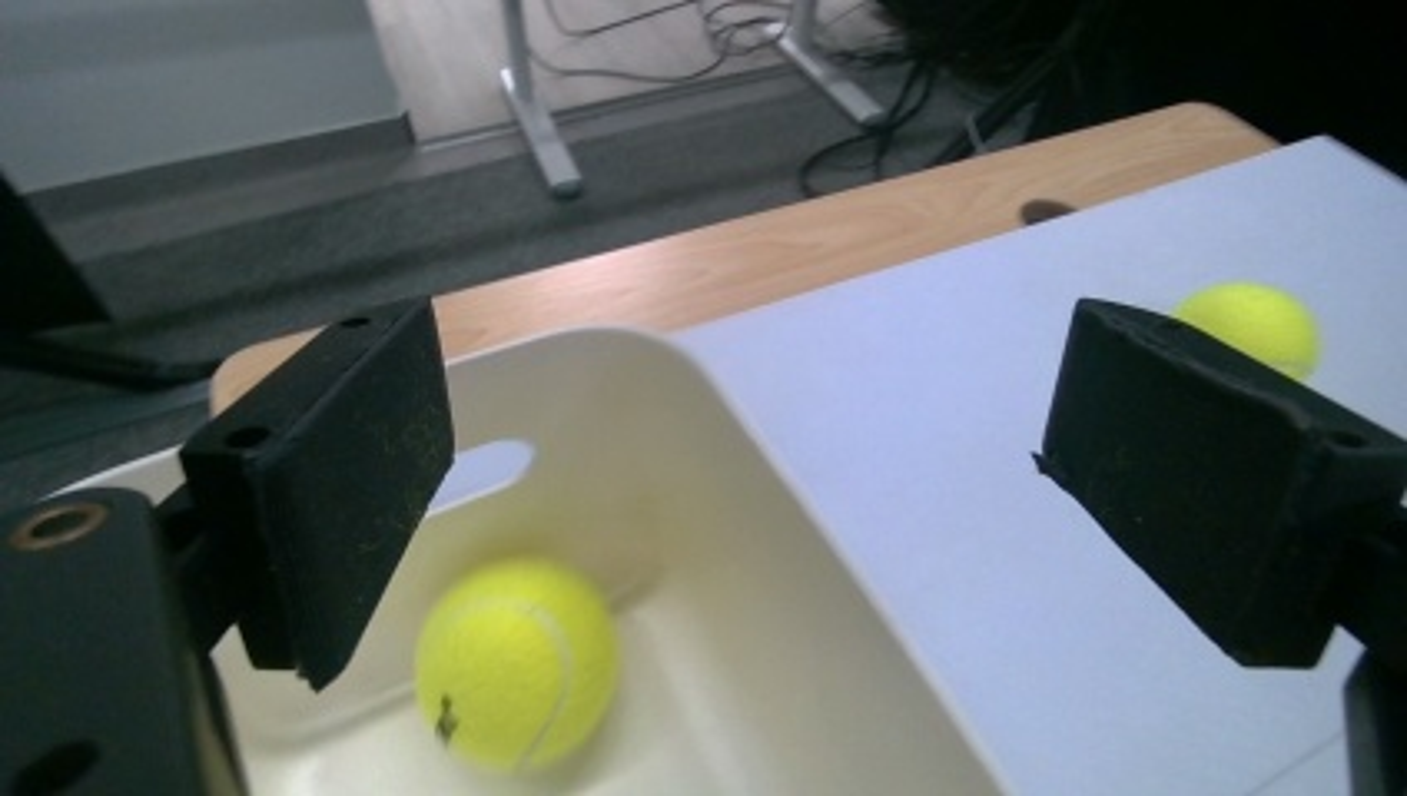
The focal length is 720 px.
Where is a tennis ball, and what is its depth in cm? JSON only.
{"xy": [516, 648], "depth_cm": 22.9}
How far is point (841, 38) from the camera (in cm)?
208.7
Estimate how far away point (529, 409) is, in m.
0.216
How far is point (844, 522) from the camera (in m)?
0.328
